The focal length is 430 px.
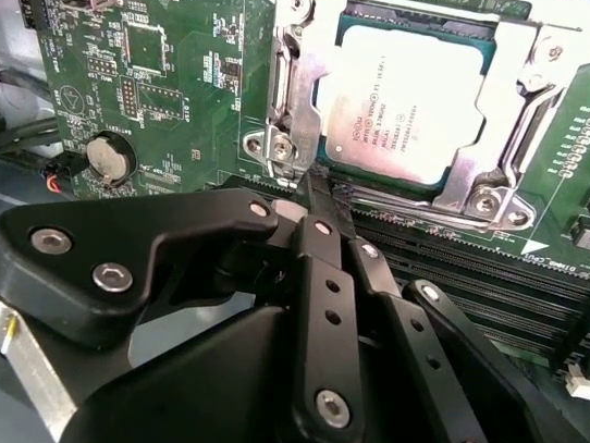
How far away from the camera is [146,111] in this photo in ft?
0.558

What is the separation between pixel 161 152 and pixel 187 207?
0.091 meters

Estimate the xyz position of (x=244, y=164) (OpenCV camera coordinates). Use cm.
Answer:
(-2.0, -2.2, 16.8)

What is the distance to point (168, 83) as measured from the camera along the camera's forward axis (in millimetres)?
160

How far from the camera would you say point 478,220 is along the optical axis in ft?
0.472

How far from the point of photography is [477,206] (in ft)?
0.451

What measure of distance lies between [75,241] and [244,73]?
94 mm

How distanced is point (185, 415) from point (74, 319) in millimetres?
23

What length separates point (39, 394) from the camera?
0.065 meters

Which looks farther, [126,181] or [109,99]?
[126,181]

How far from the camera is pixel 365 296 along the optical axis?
10.5 cm

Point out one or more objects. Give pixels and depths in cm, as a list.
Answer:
- round silver coin battery (109, 157): 18.2 cm
- green board (161, 64): 15.6 cm
- cpu cover (519, 87): 11.8 cm

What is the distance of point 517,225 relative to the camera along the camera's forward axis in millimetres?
142

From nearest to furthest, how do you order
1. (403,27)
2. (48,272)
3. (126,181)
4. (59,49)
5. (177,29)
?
(48,272) < (403,27) < (177,29) < (59,49) < (126,181)

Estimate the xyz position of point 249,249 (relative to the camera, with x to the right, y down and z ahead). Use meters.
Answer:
(-0.011, 0.007, 0.108)

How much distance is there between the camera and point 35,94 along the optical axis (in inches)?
8.27

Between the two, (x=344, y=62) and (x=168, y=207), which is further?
(x=344, y=62)

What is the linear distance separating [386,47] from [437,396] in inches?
3.59
